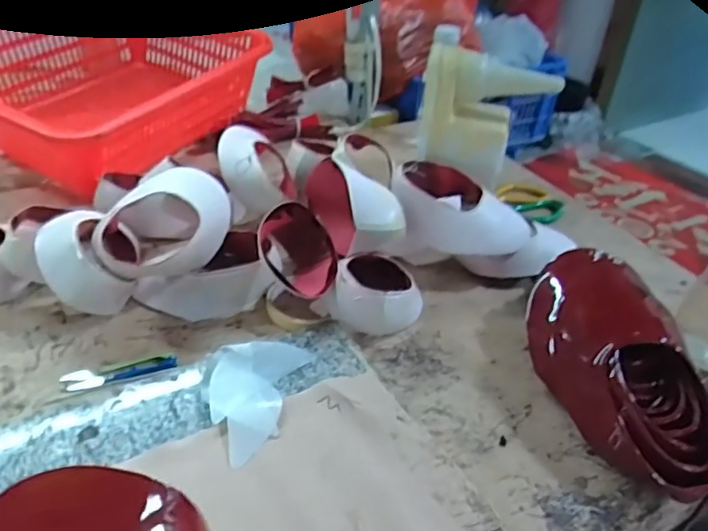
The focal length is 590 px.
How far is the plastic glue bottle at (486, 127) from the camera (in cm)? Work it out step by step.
Edge pixels: (434, 29), (562, 90)
Physical size ~ 20.2 cm
Size in pixels = sqrt((562 - 434)**2 + (90 - 29)**2) = 142 px
Distance = focal length * physical size / size in pixels = 590 * 20.2 / 142 = 83.9 cm
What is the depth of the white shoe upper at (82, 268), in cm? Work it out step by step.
Edge pixels: (61, 214), (110, 315)
Physical size ~ 11.7 cm
Size in pixels = sqrt((110 - 61)**2 + (315 - 214)**2) = 112 px
Distance = focal length * physical size / size in pixels = 590 * 11.7 / 112 = 61.6 cm
